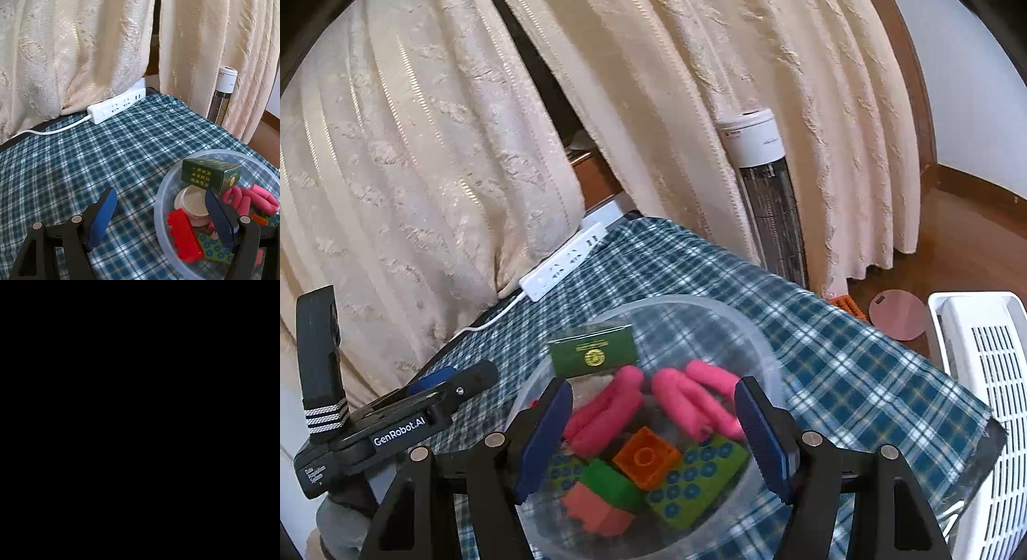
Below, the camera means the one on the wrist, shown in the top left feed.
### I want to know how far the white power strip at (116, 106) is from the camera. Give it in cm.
about 38.7 cm

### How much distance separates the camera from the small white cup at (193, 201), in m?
about 0.174 m

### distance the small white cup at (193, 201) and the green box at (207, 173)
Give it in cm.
about 4.5 cm

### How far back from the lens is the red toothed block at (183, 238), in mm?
about 123 mm

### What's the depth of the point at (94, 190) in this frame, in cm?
about 22.2 cm

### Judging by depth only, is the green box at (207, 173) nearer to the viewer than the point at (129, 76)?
yes

